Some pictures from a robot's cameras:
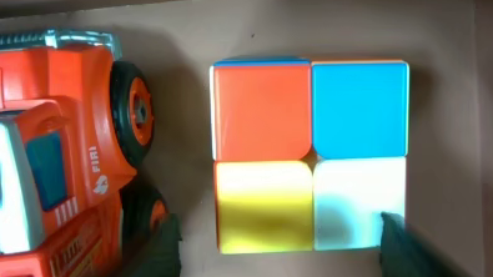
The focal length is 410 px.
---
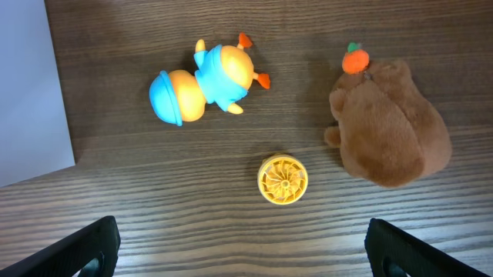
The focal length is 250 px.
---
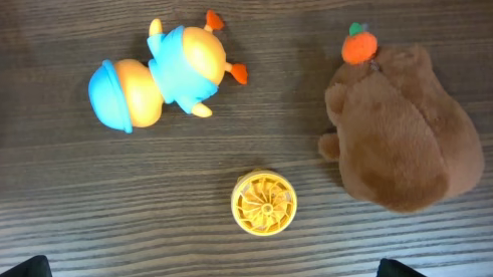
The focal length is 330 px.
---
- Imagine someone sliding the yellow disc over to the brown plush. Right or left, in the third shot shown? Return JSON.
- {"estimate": "right"}
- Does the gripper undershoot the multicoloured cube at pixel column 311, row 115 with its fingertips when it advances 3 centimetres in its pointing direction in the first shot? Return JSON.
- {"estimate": false}
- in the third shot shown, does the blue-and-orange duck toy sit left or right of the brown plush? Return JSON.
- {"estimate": "left"}
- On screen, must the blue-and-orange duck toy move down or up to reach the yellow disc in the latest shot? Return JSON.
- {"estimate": "down"}
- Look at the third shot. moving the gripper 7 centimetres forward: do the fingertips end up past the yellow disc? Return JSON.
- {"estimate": false}
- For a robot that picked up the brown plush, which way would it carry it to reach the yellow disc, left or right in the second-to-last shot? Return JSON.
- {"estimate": "left"}
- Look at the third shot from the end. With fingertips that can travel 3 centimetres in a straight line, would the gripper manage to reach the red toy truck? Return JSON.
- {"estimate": false}
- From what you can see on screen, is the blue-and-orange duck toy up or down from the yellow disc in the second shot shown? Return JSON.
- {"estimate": "up"}
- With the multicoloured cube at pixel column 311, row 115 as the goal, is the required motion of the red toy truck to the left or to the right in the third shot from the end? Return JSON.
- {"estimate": "right"}
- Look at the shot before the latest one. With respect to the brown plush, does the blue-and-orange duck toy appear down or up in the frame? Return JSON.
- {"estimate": "up"}
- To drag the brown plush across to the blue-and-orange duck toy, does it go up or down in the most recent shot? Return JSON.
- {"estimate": "up"}
